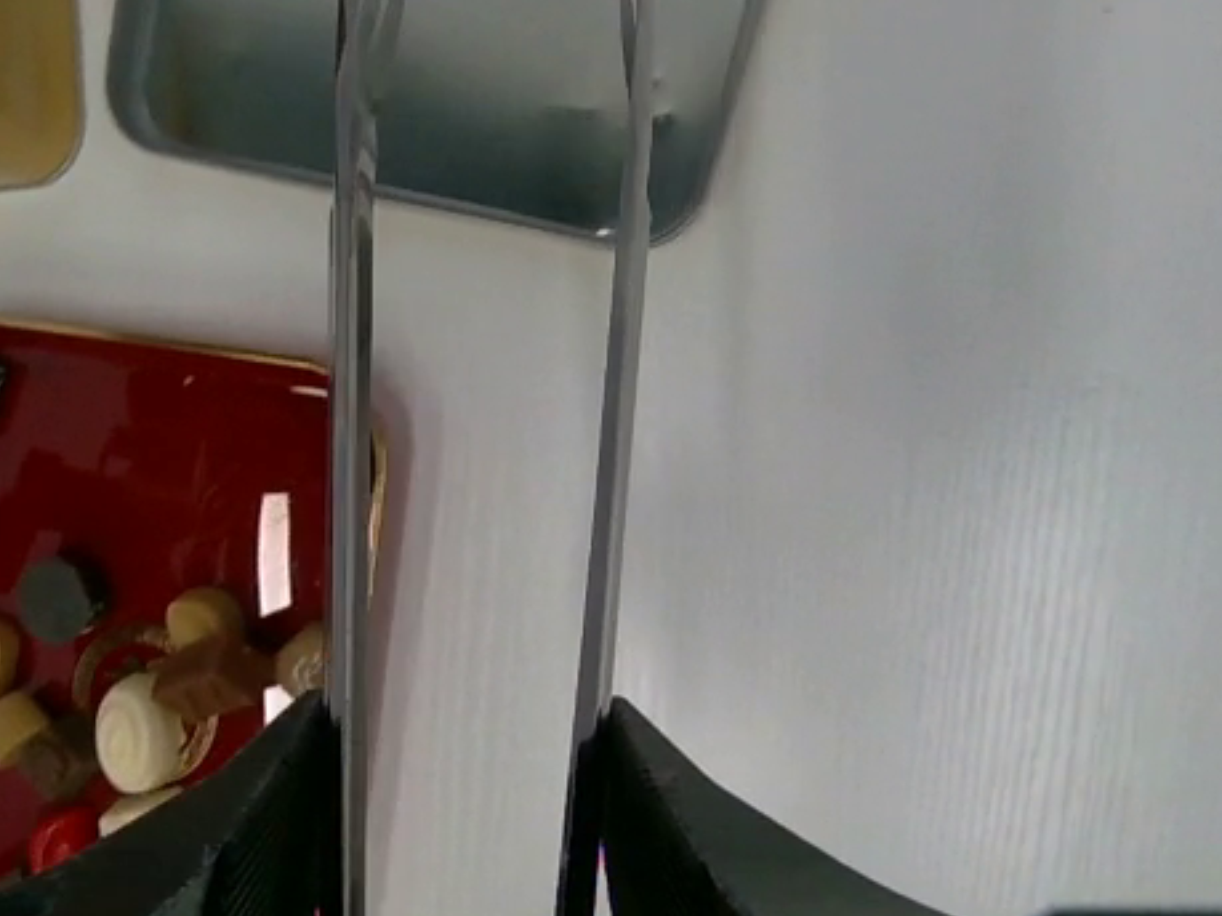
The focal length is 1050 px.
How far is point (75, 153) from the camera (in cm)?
32.9
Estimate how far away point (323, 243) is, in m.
0.313
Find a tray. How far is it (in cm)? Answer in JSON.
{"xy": [507, 110], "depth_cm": 29.3}
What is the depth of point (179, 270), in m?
0.327
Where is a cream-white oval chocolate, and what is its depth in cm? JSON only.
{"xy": [139, 733], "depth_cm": 33.8}
